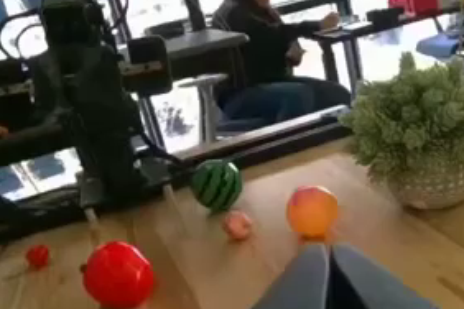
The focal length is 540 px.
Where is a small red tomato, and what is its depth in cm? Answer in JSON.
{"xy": [119, 276], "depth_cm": 46.0}
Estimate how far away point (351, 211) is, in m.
0.577
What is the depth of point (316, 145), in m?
0.828
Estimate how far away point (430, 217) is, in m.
0.529
